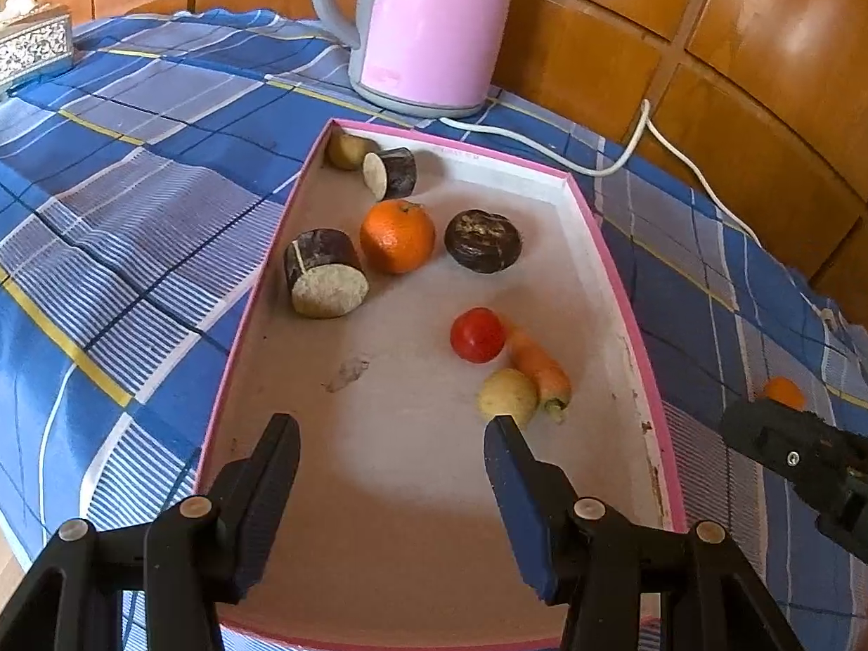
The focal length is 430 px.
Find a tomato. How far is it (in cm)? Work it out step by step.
Location: (476, 334)
Edge pixels: (453, 350), (503, 322)
Size in pixels = sqrt((503 - 453)**2 + (350 - 322)**2) = 57 px
Real size ~ 2.6 cm
Depth = focal length * real size / size in pixels = 430 * 2.6 / 57 = 19.6 cm
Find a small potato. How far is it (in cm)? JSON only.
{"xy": [508, 396], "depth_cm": 16.8}
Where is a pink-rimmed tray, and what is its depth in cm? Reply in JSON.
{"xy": [254, 298], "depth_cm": 16.8}
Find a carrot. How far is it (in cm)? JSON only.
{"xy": [538, 365], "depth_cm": 18.6}
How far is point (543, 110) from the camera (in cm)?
45.3
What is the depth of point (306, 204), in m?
0.243
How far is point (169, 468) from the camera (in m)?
0.145
